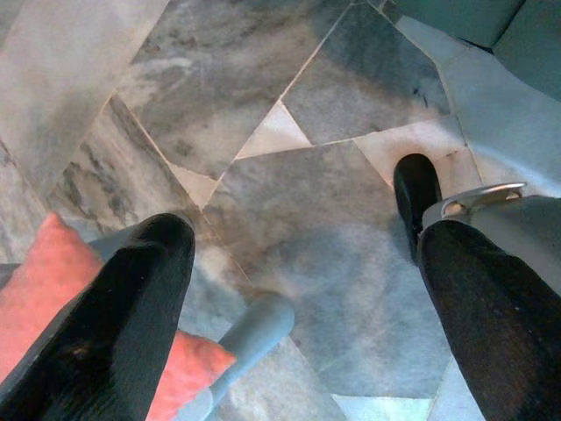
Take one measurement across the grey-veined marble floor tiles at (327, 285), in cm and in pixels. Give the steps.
Physical span ≈ 47.9 cm
Endpoints: (280, 152), (367, 395)
Span in the image = √((367 - 280)² + (395 - 152)²) = 258 px
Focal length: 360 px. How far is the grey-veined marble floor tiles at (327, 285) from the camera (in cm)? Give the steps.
Distance from the camera = focal length · physical span / span in the image = 360 · 47.9 / 258 = 66.8 cm
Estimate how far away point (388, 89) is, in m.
0.611
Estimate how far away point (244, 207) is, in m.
0.697
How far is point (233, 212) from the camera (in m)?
0.704
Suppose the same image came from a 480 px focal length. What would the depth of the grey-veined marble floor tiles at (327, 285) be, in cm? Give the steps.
Distance from the camera = focal length · physical span / span in the image = 480 · 47.9 / 258 = 89.1 cm
